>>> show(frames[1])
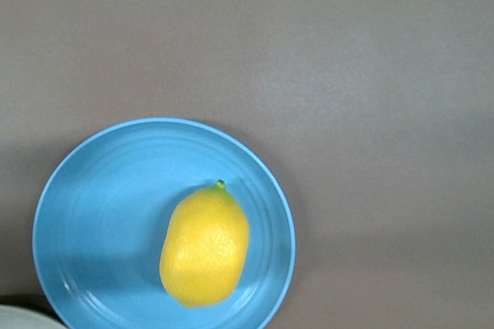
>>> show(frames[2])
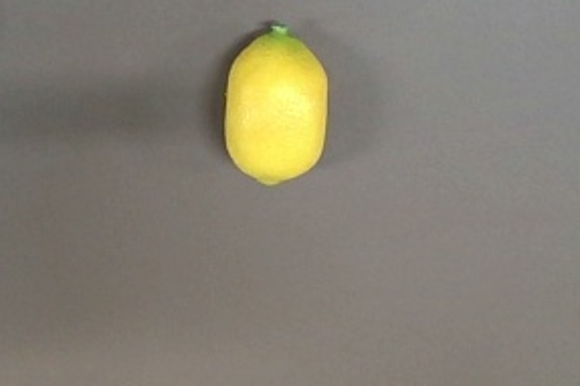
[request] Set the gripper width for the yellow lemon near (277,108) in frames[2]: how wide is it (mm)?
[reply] Roughly 57 mm.
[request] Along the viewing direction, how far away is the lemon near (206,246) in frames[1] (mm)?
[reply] Somewhere near 258 mm.
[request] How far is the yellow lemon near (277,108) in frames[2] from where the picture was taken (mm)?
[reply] I'd estimate 426 mm.
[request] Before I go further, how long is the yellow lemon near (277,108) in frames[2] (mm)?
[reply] I'd guess 92 mm.
